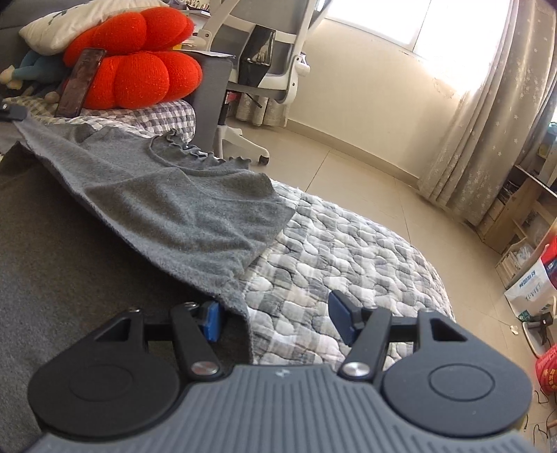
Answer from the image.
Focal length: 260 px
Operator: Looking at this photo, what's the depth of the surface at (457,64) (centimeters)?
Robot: 138
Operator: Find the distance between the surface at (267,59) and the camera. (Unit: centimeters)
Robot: 86
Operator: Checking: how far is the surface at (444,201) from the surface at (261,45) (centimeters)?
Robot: 172
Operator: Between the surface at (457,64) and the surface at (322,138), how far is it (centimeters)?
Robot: 139
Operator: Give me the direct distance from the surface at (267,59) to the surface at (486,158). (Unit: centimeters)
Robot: 175
